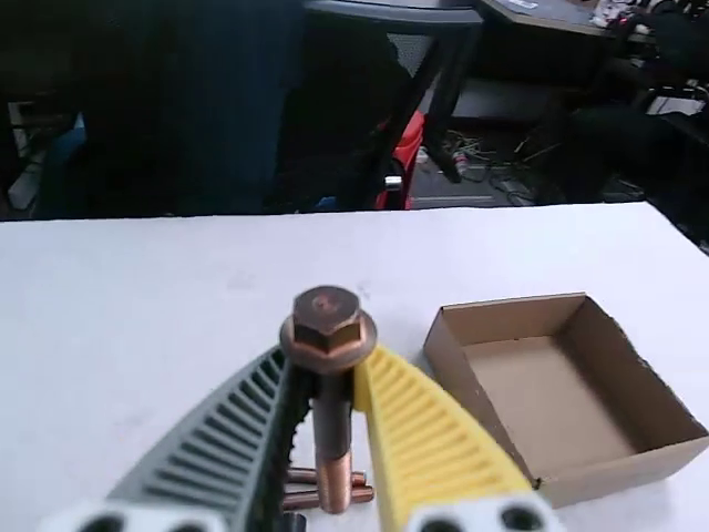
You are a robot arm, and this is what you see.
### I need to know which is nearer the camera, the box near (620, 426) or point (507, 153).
The box near (620, 426)

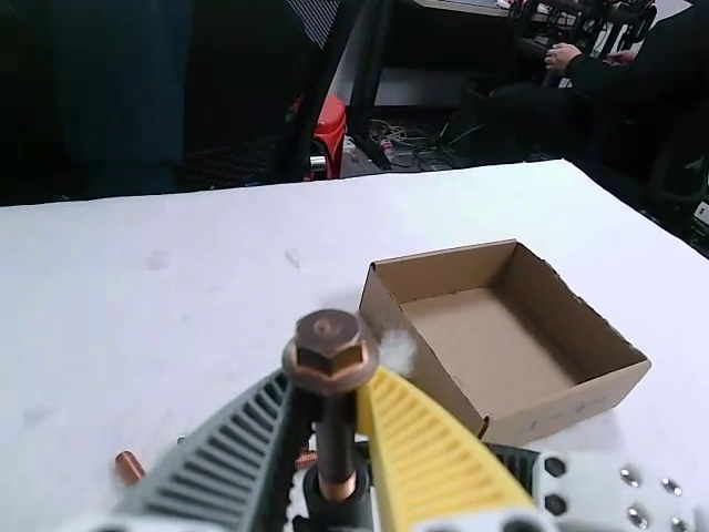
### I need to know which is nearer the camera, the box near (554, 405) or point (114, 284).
The box near (554, 405)

